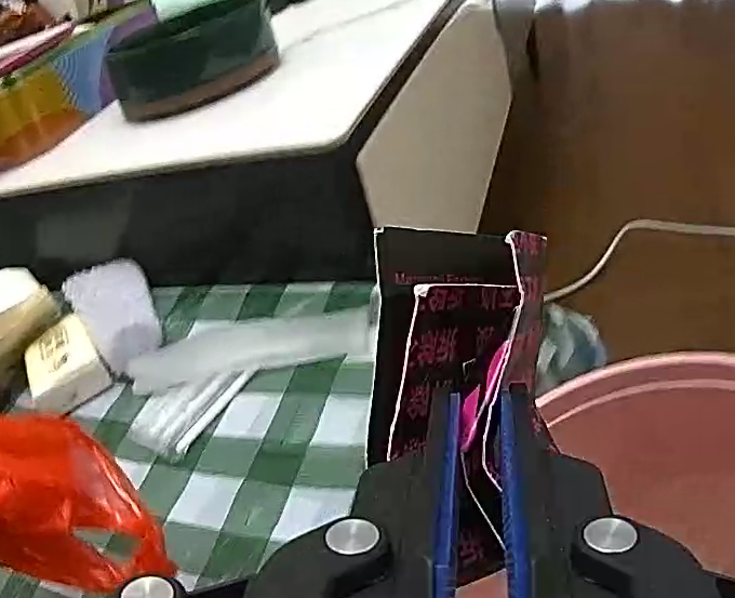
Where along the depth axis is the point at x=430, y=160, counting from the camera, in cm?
52.5 cm
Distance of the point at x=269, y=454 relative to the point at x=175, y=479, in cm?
5.3 cm
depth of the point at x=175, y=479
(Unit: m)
0.327 m
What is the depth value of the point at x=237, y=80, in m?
0.478 m
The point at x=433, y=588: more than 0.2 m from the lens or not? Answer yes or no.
no
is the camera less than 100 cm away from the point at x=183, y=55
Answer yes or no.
yes
